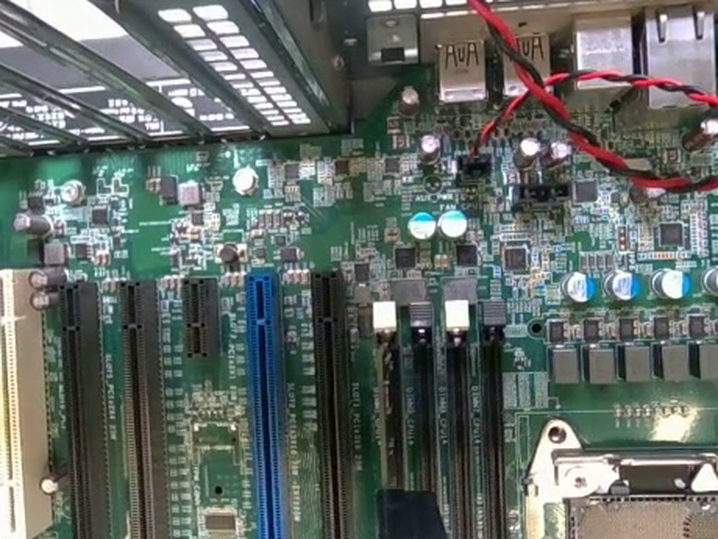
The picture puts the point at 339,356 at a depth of 18.8 centimetres.
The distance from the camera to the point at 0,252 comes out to 20.5 centimetres.
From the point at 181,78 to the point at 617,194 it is 12.8 centimetres.
